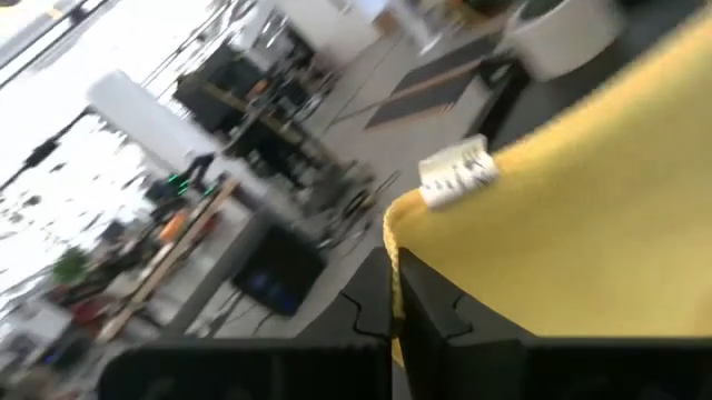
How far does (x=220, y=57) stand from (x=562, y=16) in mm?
2600

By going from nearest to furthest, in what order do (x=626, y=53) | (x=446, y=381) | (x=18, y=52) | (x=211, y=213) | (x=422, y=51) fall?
(x=446, y=381)
(x=626, y=53)
(x=211, y=213)
(x=18, y=52)
(x=422, y=51)

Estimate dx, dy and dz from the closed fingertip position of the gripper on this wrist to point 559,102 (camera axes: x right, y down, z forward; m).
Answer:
(0.212, -0.131, 0.287)

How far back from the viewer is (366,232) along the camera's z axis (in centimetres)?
237.8

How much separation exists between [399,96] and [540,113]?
3369 millimetres

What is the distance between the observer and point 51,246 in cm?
260.8

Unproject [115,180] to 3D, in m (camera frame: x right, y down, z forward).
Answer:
(-1.957, -0.185, 2.864)

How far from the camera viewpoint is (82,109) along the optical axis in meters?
2.949

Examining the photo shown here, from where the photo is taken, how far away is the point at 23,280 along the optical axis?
8.384 feet

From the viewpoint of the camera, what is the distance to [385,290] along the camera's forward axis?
7.6cm

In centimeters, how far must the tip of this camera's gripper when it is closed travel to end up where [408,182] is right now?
233.3

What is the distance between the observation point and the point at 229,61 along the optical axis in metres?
2.550

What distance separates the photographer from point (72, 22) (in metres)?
3.030

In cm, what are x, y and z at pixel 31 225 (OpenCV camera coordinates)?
(-235.5, 15.4, 256.2)

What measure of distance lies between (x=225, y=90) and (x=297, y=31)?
2680 millimetres

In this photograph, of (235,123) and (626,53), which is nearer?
(626,53)

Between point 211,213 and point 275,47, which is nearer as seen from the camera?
point 211,213

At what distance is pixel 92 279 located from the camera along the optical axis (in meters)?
2.246

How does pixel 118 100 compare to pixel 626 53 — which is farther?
pixel 118 100

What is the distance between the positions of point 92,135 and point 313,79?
2739 mm

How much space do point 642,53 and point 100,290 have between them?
2.780 metres

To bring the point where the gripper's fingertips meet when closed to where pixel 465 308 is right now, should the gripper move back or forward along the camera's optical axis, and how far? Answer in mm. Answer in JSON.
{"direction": "back", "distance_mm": 42}

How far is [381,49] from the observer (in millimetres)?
4944

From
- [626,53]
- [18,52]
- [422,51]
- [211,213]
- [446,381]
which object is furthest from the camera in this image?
[422,51]

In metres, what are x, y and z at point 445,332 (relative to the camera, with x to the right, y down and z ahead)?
(0.015, 0.022, 0.060)

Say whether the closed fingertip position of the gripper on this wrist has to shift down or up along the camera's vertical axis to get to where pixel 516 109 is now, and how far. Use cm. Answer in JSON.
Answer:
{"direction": "up", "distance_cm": 13.8}

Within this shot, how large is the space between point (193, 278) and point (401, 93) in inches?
101.48
